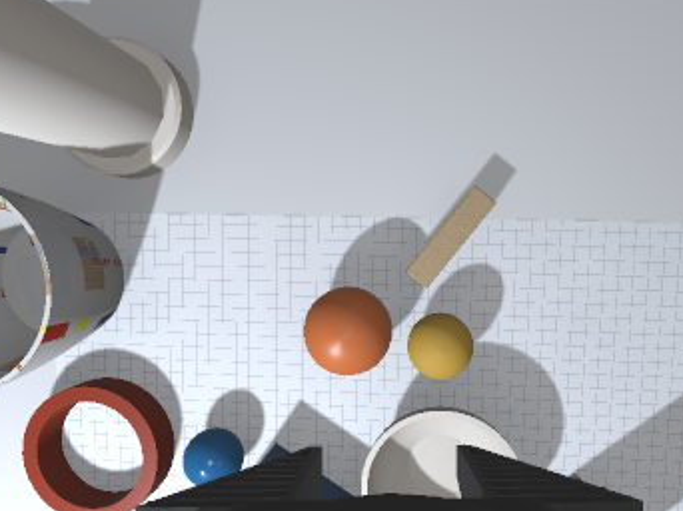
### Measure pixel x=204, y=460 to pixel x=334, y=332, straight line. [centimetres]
12.6

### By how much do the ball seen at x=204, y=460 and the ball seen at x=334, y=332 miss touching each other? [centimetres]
8.3

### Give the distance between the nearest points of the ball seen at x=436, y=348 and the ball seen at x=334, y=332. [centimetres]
1.0

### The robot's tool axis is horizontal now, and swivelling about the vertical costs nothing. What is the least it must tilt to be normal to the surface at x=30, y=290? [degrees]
90

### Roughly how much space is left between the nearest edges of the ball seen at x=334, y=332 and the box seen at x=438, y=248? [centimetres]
2.5

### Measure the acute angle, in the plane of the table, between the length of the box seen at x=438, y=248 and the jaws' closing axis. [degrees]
51

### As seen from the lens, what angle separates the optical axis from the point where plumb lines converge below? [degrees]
10

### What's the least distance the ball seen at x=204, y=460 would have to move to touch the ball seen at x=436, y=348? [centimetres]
13.2

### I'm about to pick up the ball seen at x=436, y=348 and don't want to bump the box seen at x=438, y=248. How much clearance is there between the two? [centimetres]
1.7

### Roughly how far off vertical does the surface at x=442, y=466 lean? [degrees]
90

